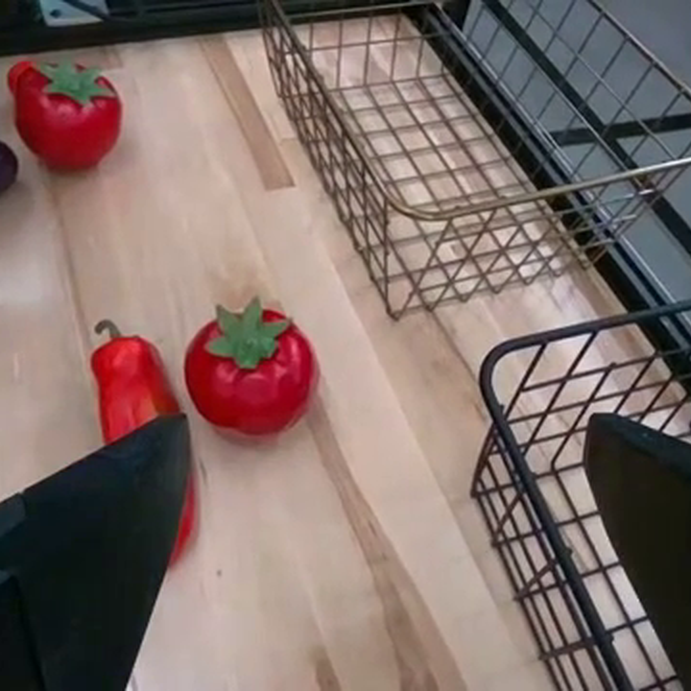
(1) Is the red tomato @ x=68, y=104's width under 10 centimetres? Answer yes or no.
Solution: yes
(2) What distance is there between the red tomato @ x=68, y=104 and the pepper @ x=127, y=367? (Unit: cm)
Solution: 19 centimetres
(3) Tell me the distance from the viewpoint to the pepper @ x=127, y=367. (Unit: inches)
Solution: Looks like 13 inches.
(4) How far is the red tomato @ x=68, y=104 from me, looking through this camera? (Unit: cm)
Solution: Roughly 40 centimetres.
